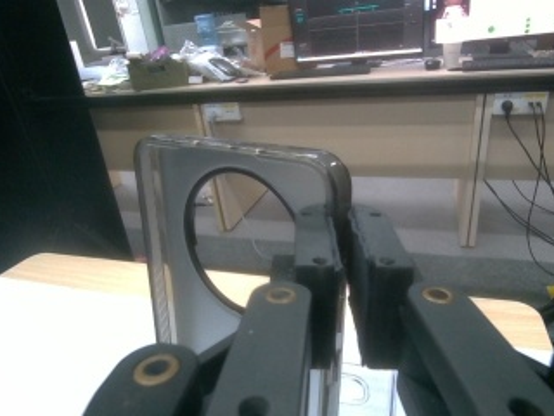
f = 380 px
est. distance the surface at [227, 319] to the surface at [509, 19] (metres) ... 1.81
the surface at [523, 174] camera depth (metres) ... 1.40
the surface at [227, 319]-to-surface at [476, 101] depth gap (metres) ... 1.20
